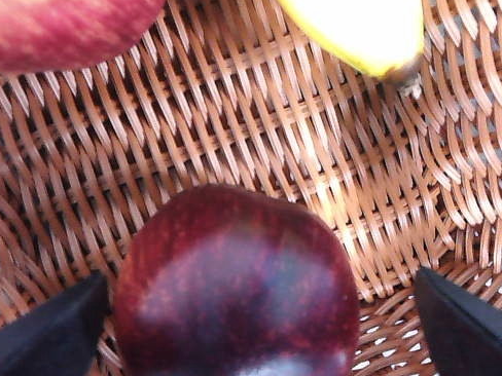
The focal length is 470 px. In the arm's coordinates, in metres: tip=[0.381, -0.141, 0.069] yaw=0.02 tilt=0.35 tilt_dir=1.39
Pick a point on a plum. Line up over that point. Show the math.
Plum: pixel (236, 305)
Going straight down, the gripper lands at: (266, 283)
Offset right in the picture ≈ -0.008 m
Offset up in the picture ≈ 0.003 m
Picture right, in the arm's axes = (cos(yaw), sin(yaw)) = (cos(0.02), sin(0.02)) = (1.000, 0.020)
Picture up, in the arm's axes = (-sin(yaw), cos(yaw)) = (-0.020, 1.000)
Move = offset right * picture right + offset up * picture up = -0.008 * (1.000, 0.020) + 0.003 * (-0.020, 1.000) = (-0.008, 0.003) m
Target = tip + move = (0.381, -0.141) + (-0.008, 0.003) = (0.373, -0.138) m
Length of the move = sqrt((-0.008)^2 + 0.003^2) = 0.009 m
Lined up already (within 0.02 m)? 0.009 < 0.02, so yes
